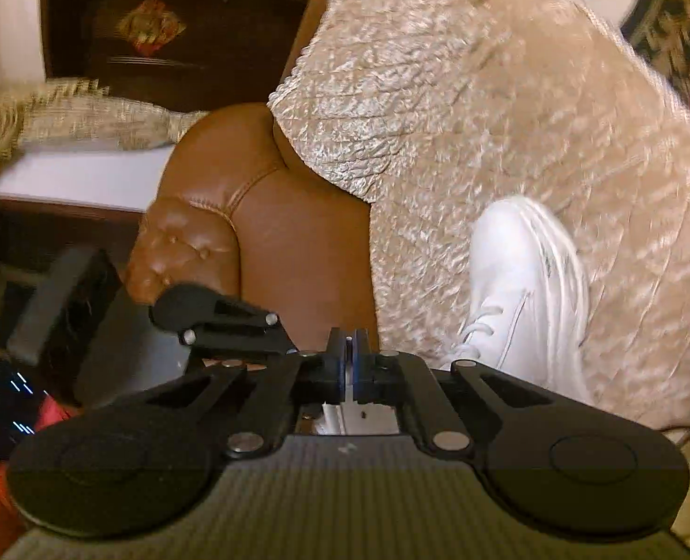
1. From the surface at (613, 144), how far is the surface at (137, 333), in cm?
38.9 cm
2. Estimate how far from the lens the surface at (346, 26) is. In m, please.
0.456 m
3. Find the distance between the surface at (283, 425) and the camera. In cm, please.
6.6 cm
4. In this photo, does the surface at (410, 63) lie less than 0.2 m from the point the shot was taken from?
no
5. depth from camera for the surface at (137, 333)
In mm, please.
175 mm
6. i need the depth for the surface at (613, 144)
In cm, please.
22.4 cm
